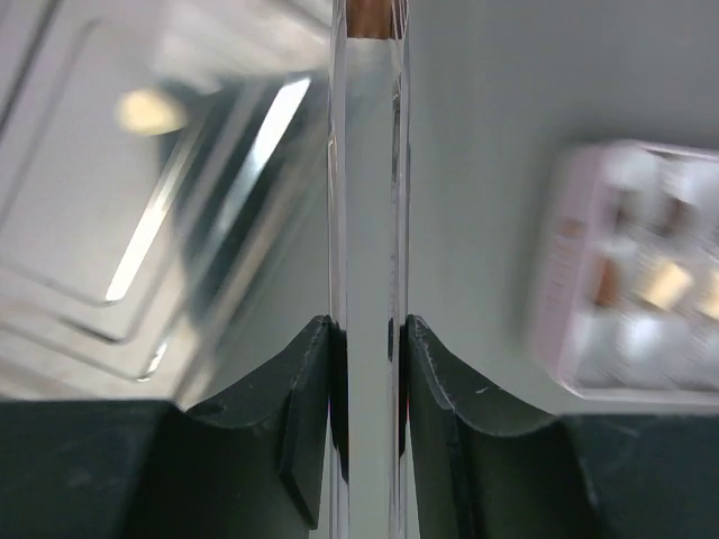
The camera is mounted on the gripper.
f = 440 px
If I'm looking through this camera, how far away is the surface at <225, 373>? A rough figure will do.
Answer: 338 millimetres
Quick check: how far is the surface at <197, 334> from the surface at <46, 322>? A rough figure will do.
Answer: 105 millimetres
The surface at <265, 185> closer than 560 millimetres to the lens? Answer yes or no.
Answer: yes
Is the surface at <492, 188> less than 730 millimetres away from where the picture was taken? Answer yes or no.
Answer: yes
